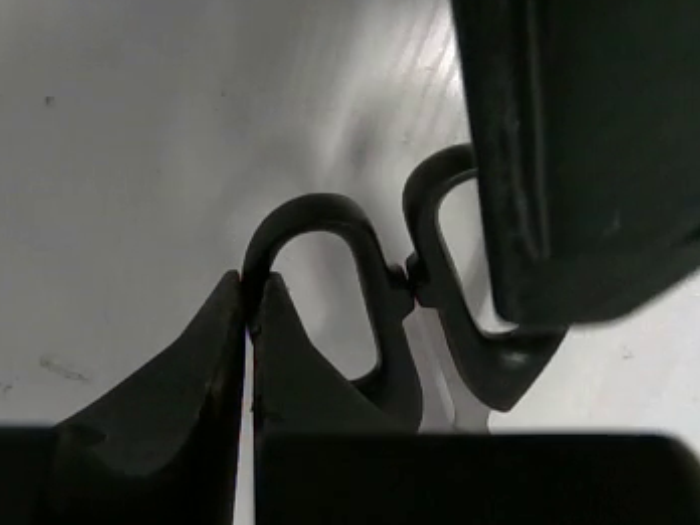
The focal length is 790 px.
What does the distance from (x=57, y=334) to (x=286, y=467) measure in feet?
0.57

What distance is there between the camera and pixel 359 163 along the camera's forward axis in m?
0.18

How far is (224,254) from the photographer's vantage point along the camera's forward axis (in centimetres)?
18.4

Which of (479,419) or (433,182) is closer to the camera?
(433,182)

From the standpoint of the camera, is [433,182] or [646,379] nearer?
[433,182]

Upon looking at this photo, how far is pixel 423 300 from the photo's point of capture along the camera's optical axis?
14.7cm

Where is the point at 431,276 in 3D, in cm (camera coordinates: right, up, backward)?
(1.4, -0.2, -14.3)

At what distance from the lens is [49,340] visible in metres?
0.19

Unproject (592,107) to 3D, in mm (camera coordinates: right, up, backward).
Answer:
(18, 12, -61)

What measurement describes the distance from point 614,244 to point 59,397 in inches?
6.43

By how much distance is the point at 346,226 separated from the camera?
0.14 meters

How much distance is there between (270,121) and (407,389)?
65 millimetres

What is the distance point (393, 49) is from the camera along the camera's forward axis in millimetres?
167

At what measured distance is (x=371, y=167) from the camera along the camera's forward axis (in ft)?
0.58

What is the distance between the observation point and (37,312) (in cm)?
18.9

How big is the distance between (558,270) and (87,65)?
128mm

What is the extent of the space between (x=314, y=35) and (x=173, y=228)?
5.5 cm

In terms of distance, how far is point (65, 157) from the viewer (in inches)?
6.88

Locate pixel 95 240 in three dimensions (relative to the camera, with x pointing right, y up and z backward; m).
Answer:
(-0.060, 0.005, -0.182)

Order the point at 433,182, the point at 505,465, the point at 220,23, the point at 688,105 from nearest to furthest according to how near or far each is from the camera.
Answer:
the point at 505,465 → the point at 688,105 → the point at 433,182 → the point at 220,23

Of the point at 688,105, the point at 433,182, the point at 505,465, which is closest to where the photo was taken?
the point at 505,465

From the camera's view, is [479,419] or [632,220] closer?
[632,220]

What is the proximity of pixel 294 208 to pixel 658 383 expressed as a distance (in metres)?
0.11
